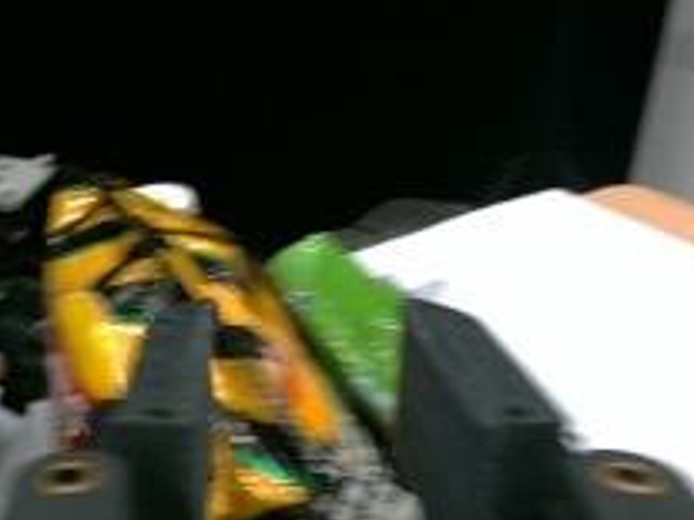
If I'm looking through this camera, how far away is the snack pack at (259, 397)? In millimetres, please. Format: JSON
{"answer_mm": 168}
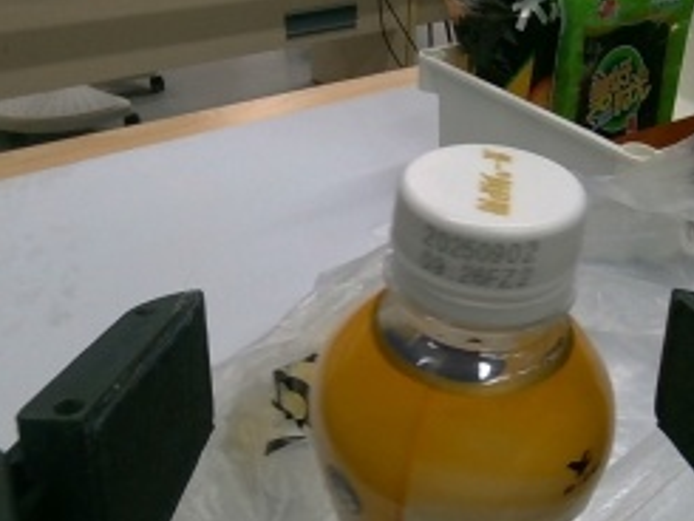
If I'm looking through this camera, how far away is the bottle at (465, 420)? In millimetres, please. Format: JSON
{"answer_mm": 102}
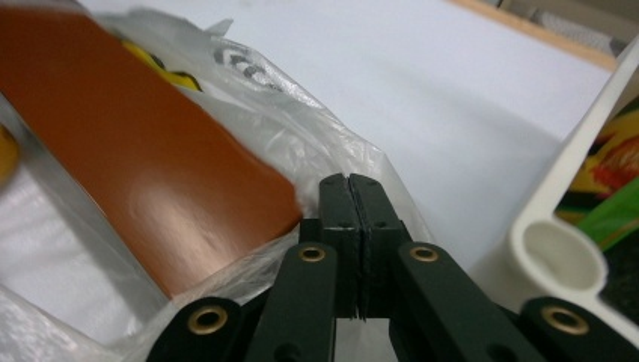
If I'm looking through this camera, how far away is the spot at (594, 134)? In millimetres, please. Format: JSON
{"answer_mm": 92}
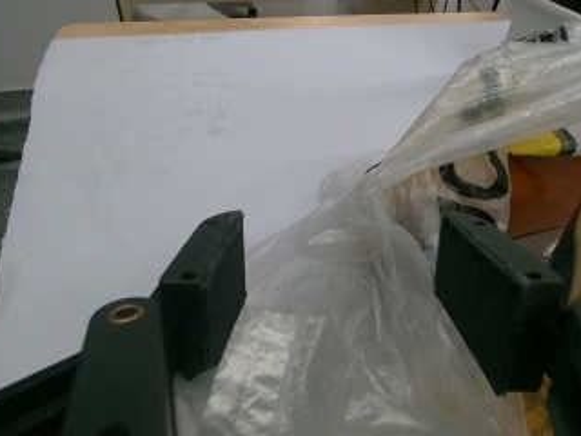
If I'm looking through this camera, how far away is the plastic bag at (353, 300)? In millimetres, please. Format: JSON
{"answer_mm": 179}
